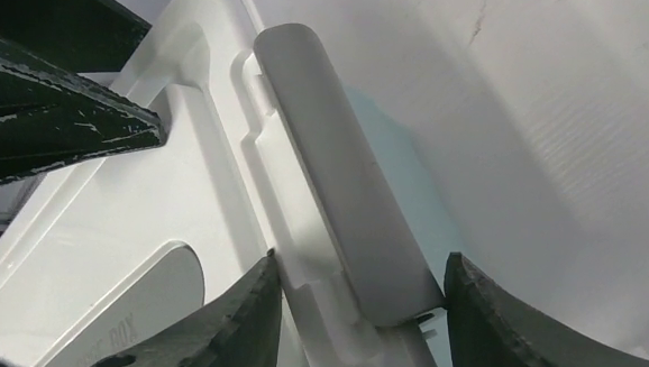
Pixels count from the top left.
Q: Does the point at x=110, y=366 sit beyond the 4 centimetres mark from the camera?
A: Yes
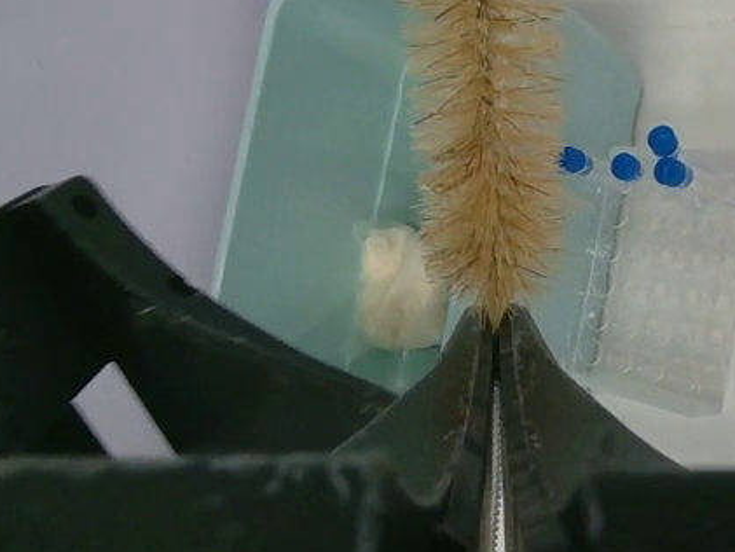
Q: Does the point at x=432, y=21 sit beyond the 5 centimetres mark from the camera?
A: Yes
